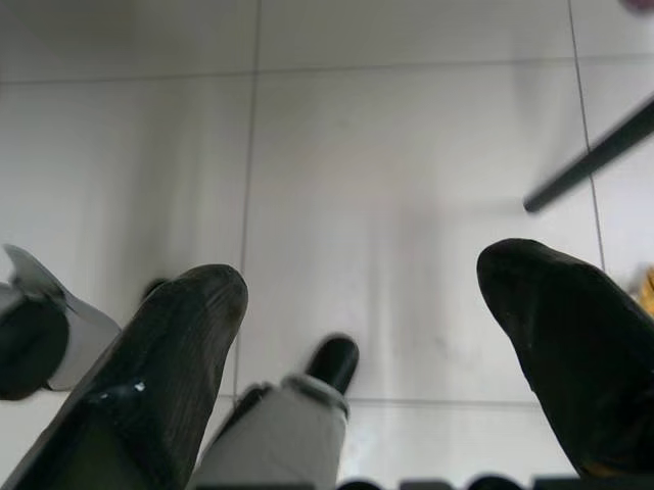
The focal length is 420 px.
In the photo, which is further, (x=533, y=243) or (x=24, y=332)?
(x=24, y=332)

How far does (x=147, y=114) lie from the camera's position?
826mm

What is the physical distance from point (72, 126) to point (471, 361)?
874 millimetres

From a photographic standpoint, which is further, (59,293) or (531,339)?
(59,293)

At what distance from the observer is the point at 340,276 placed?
658 millimetres

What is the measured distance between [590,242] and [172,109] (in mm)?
773

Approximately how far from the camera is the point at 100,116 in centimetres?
84.6

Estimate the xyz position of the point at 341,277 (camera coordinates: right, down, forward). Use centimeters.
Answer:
(2.2, 6.5, 65.7)

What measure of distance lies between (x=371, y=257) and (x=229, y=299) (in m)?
0.579

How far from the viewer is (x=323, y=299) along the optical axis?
651mm

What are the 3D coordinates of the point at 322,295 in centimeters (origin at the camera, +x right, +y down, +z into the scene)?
(-0.8, 9.4, 65.3)

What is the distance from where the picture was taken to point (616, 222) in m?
0.636

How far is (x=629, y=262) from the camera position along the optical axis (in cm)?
61.8

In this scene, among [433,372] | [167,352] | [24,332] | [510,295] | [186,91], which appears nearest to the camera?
[167,352]

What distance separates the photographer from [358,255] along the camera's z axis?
2.179ft

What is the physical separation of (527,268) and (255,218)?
0.628 metres

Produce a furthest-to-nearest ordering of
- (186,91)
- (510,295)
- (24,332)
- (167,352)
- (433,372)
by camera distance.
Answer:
(186,91), (433,372), (24,332), (510,295), (167,352)

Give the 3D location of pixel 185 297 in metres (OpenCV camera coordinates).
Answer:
(-0.026, 0.011, 0.076)

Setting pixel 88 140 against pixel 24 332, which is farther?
pixel 88 140

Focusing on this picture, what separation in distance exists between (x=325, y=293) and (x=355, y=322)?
64 millimetres

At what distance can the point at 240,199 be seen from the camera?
0.705 m

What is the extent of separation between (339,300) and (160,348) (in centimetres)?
59.3

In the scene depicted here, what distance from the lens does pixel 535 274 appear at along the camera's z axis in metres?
0.081
